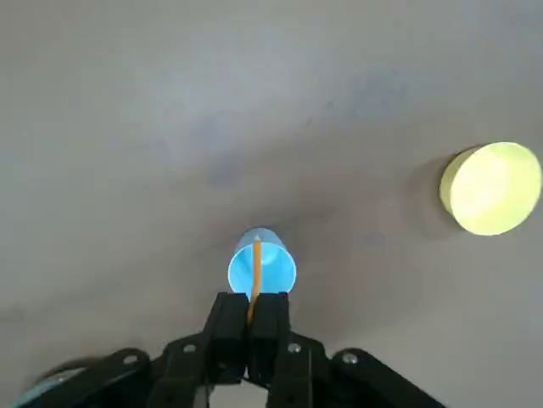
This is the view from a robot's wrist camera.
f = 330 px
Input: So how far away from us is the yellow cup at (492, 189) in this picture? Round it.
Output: The depth of the yellow cup at (492, 189) is 45 centimetres.
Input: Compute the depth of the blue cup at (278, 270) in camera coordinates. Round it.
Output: In this image, the depth of the blue cup at (278, 270) is roughly 42 centimetres.
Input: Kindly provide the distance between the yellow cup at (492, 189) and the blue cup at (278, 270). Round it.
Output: From the yellow cup at (492, 189) to the blue cup at (278, 270) it is 31 centimetres.
